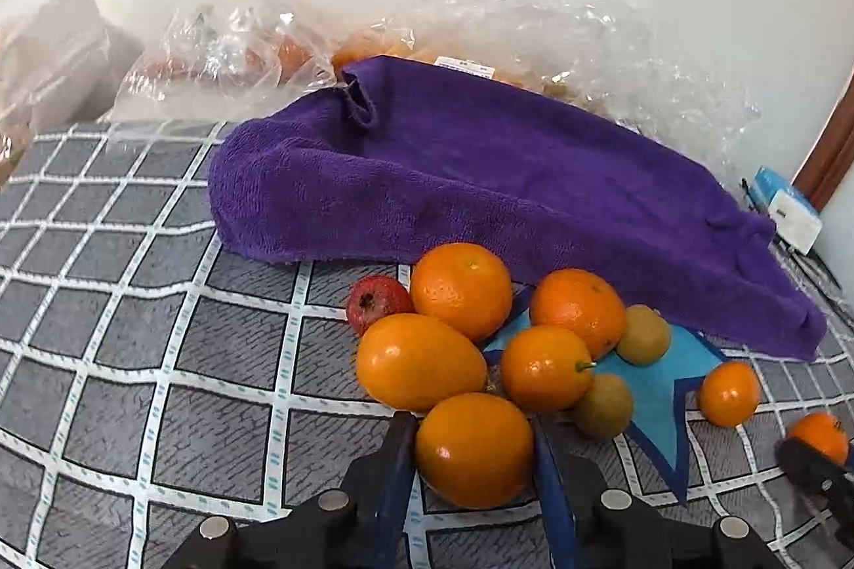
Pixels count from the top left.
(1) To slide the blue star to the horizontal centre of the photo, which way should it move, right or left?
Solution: left
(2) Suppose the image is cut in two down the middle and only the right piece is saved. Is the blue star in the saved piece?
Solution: yes
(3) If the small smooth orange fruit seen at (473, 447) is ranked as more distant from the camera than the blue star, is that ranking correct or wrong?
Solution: wrong
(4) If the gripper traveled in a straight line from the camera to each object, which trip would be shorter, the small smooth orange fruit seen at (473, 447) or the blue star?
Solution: the small smooth orange fruit
